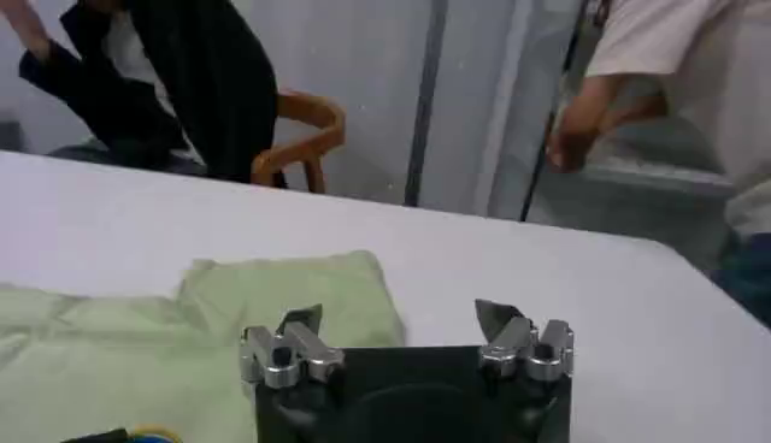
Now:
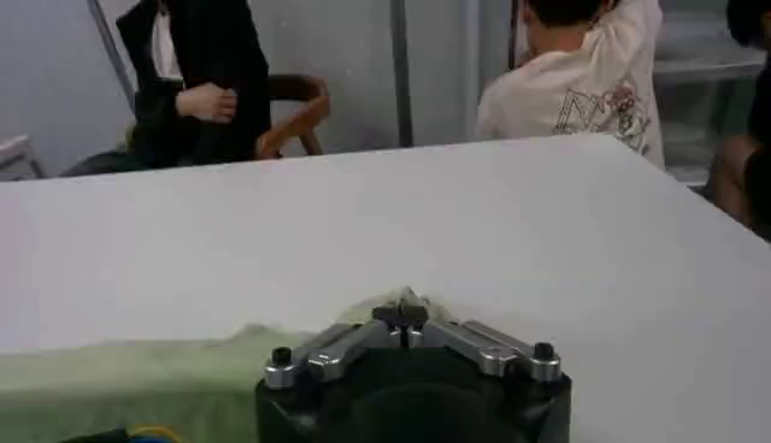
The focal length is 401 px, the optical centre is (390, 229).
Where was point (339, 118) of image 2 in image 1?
[347, 152]
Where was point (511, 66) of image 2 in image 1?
[543, 149]
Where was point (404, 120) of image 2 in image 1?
[414, 169]
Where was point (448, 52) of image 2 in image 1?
[474, 113]
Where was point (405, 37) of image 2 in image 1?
[434, 89]
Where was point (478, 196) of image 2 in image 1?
[514, 299]
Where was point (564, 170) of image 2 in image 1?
[619, 285]
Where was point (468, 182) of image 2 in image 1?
[500, 275]
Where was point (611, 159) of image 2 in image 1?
[674, 283]
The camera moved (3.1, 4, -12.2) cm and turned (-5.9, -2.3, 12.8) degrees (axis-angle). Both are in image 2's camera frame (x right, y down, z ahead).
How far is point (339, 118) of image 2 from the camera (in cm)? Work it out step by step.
In image 1: (347, 152)
Lens distortion: small
Without the rotation = (347, 152) rotated by (5.9, 2.3, -12.8) degrees = (341, 119)
Shift in x = 341 - 339 = 2 px, too small to triangulate
Depth by eye: about 189.6 cm
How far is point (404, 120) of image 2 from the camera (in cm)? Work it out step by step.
In image 1: (414, 169)
Lens distortion: small
Without the rotation = (414, 169) rotated by (5.9, 2.3, -12.8) degrees = (412, 120)
Shift in x = 412 - 404 = 8 px, too small to triangulate
Depth by eye: about 188.3 cm
